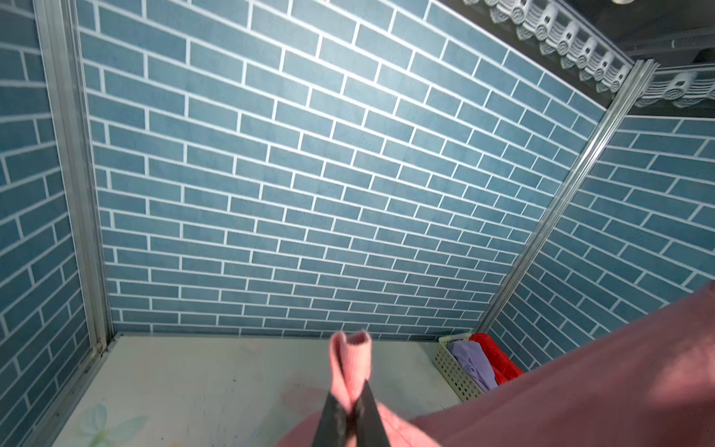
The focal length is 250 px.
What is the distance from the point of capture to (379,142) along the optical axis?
0.57m

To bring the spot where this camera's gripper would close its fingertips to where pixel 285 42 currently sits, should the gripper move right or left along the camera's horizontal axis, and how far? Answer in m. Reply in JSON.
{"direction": "left", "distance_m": 0.113}

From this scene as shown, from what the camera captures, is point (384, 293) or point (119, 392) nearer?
point (119, 392)

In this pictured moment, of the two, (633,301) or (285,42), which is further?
(633,301)

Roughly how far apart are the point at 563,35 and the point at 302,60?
606 millimetres

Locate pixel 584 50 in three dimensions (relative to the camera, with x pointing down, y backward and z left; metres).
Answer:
(-0.429, -0.610, -0.571)

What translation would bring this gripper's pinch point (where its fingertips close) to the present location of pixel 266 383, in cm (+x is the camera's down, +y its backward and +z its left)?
(28.0, -52.0, 20.3)

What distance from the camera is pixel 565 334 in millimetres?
747

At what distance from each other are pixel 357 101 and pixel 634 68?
29.91 inches

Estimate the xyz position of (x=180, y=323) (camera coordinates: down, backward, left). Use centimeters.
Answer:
(20.2, -64.5, 43.6)

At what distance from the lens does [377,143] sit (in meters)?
0.57

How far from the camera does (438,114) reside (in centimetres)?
58.2

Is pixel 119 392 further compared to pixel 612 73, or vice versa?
pixel 612 73

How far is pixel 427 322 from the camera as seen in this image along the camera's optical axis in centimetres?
93.3

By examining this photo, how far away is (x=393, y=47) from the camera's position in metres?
0.48

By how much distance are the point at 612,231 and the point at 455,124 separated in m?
0.52

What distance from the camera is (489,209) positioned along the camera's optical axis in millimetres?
769

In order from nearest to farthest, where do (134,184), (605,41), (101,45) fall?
1. (101,45)
2. (134,184)
3. (605,41)

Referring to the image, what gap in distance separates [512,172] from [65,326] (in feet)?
3.69

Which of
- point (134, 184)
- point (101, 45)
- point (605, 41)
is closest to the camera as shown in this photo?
point (101, 45)

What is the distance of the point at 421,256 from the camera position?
78.6cm

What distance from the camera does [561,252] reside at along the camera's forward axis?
0.78 metres

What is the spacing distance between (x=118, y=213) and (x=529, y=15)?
3.050 ft

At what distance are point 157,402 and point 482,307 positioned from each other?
102.3 centimetres

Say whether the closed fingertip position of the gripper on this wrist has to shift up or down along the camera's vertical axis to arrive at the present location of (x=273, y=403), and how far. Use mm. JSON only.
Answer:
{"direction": "down", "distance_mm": 302}

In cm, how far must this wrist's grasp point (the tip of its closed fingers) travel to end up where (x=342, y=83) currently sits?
52.3

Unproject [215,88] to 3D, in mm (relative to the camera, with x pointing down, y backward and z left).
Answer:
(-251, -446, 240)
